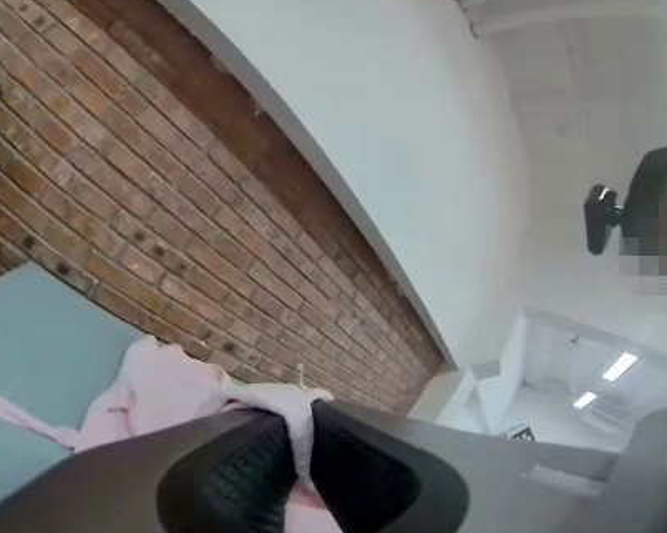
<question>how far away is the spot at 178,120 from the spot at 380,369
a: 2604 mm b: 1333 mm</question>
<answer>b</answer>
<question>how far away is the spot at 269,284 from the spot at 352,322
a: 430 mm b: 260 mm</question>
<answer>a</answer>
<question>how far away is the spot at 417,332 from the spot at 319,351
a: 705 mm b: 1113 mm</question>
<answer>a</answer>
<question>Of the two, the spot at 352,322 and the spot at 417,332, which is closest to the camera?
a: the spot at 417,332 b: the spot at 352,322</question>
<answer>b</answer>
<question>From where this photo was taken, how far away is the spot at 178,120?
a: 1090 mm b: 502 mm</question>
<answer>b</answer>
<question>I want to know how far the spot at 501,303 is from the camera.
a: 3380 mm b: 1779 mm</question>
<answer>b</answer>
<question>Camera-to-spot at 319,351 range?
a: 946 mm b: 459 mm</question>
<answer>a</answer>
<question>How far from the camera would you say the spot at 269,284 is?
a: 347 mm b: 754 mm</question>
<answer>b</answer>
